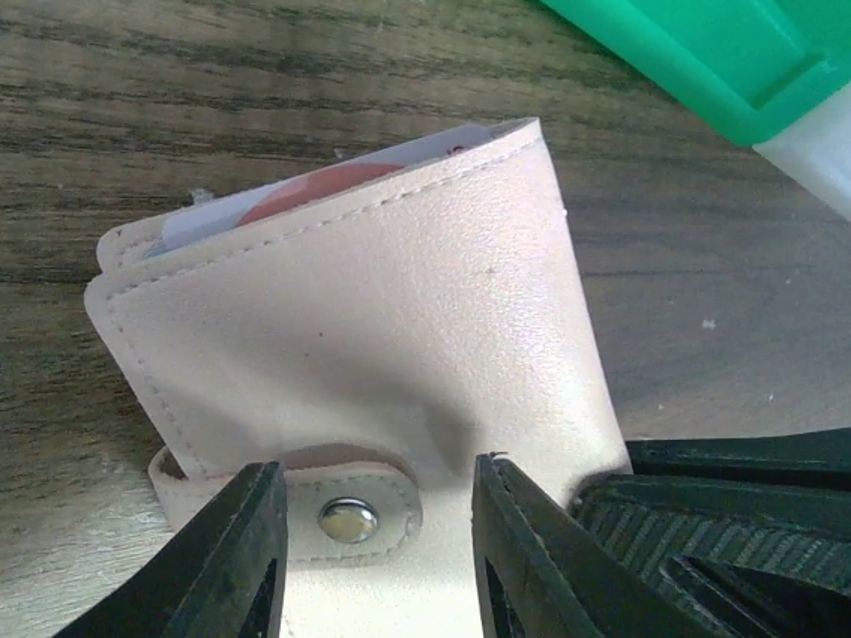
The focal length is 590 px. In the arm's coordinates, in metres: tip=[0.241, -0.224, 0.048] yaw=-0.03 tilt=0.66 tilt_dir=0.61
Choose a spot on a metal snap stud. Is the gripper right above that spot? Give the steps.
Metal snap stud: pixel (348, 521)
Where the gripper would land: (380, 497)
Offset right in the image ≈ -0.005 m
Offset up in the image ≈ -0.004 m
Image right, in the arm's axes = (cos(yaw), sin(yaw)) = (cos(-0.03), sin(-0.03)) = (1.000, -0.030)
Image up, in the arm's axes = (-sin(yaw), cos(yaw)) = (0.030, 1.000)
Move = offset right * image right + offset up * image up = -0.005 * (1.000, -0.030) + (-0.004) * (0.030, 1.000) = (-0.005, -0.004) m
Goal = tip + move = (0.241, -0.224) + (-0.005, -0.004) = (0.236, -0.228) m
Distance to move = sqrt((-0.005)^2 + (-0.004)^2) = 0.006 m
Lined up (within 0.02 m)? 0.006 < 0.02, so yes
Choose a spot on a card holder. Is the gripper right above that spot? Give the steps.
Card holder: pixel (378, 334)
Where the gripper would land: (380, 497)
Offset right in the image ≈ -0.001 m
Offset up in the image ≈ 0.027 m
Image right, in the arm's axes = (cos(yaw), sin(yaw)) = (cos(-0.03), sin(-0.03)) = (1.000, -0.030)
Image up, in the arm's axes = (-sin(yaw), cos(yaw)) = (0.030, 1.000)
Move = offset right * image right + offset up * image up = -0.001 * (1.000, -0.030) + 0.027 * (0.030, 1.000) = (0.000, 0.027) m
Goal = tip + move = (0.241, -0.224) + (0.000, 0.027) = (0.241, -0.197) m
Distance to move = sqrt(0.000^2 + 0.027^2) = 0.027 m
Lined up (within 0.02 m)? 0.027 >= 0.02, so no
